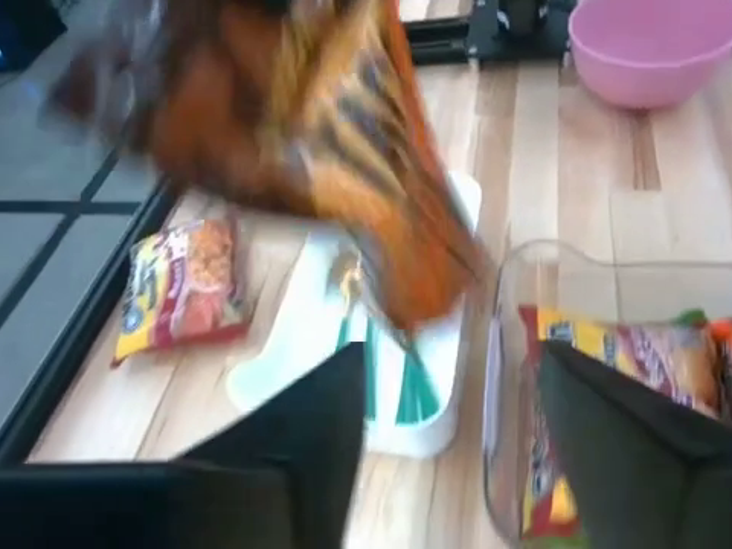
Is the spot at x=12, y=363 farther from the camera than the spot at x=383, y=118, or is it the other way around? the spot at x=12, y=363
The spot at x=575, y=493 and the spot at x=548, y=293: which is further from the camera? the spot at x=548, y=293
The spot at x=578, y=505 or the spot at x=432, y=522, which one's closer? the spot at x=578, y=505
the camera and the spot at x=546, y=371 less than 15 cm apart? yes
